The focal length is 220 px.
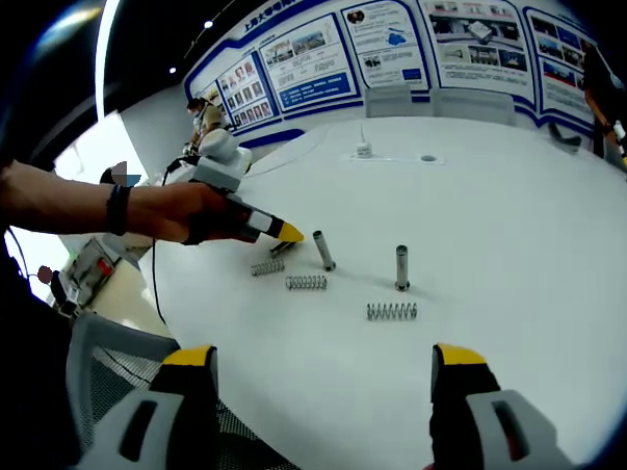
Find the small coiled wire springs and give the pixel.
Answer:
[393, 311]

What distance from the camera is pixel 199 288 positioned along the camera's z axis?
1.117ft

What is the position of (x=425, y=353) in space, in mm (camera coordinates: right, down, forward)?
(102, 108, 160)

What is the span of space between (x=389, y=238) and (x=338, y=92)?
239.6 centimetres

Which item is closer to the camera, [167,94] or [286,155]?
[286,155]

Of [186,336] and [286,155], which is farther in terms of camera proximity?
[286,155]

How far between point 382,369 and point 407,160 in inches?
18.59

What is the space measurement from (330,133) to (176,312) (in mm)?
904

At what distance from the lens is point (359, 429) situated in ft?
0.41

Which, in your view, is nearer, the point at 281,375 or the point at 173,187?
the point at 281,375

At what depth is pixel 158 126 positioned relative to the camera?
319.3 cm

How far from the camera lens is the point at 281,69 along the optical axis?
216.8cm

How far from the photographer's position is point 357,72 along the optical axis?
1.78 metres

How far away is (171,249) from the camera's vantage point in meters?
0.52

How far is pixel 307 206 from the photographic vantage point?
1.433ft

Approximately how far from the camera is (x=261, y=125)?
3.03 meters

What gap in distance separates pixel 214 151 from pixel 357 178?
1.057ft

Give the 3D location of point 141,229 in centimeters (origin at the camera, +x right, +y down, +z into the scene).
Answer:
(-19.0, -0.9, 18.7)
